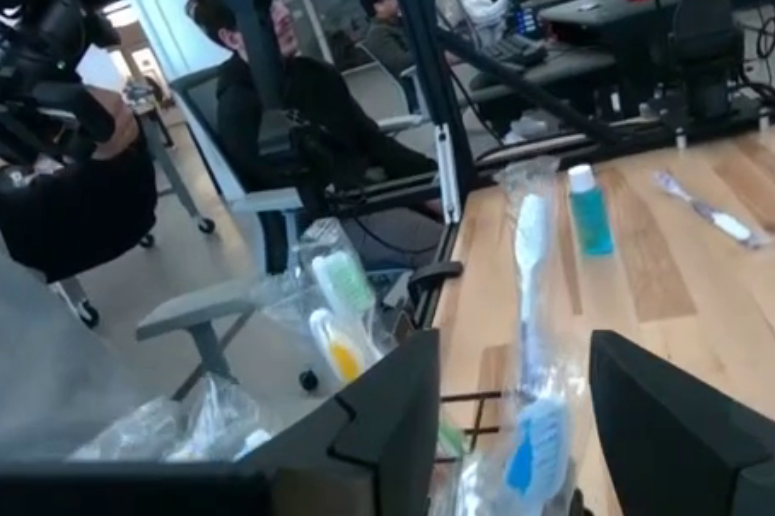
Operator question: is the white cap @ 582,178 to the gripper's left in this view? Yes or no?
no
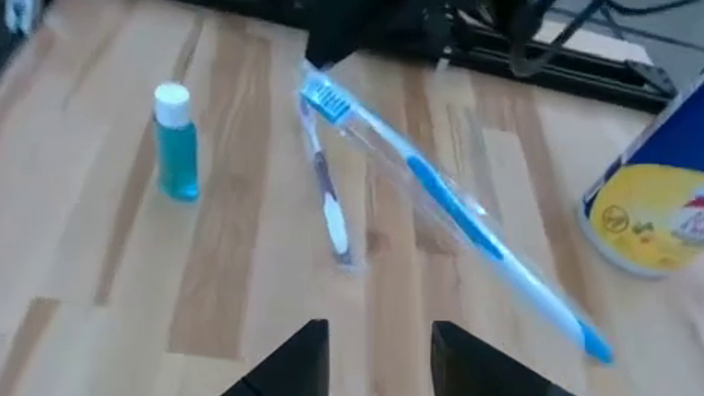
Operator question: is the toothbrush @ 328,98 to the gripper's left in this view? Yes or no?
yes
